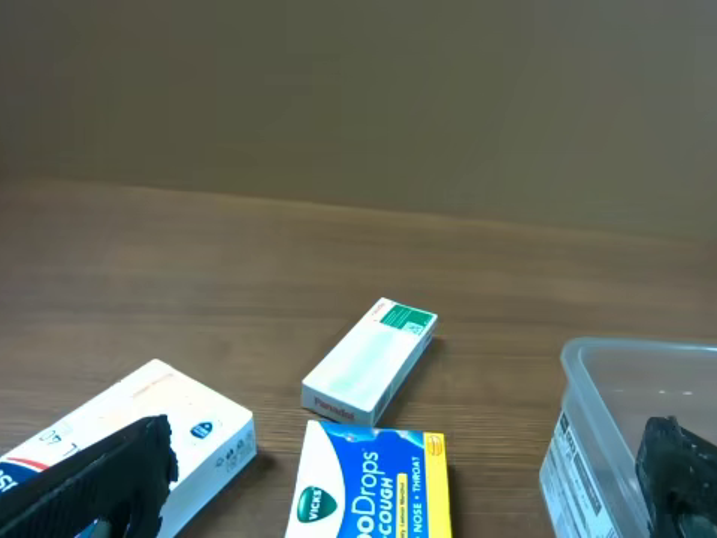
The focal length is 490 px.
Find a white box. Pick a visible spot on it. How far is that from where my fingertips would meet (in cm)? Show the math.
Where the fingertips would meet: at (404, 441), depth ≈ 9.5 cm
White box: at (350, 387), depth ≈ 30.5 cm
Forward = object depth − fingertip depth = 30.5 − 9.5 = 21.0 cm
Right of the fingertips ≈ -3.6 cm
Down from the fingertips ≈ 4.0 cm
Distance = √(forward² + right² + down²) = √(21.0² + (-3.6)² + 4.0²) = 21.7 cm
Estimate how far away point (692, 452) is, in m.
0.08
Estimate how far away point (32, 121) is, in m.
0.54
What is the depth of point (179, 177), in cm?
58.2
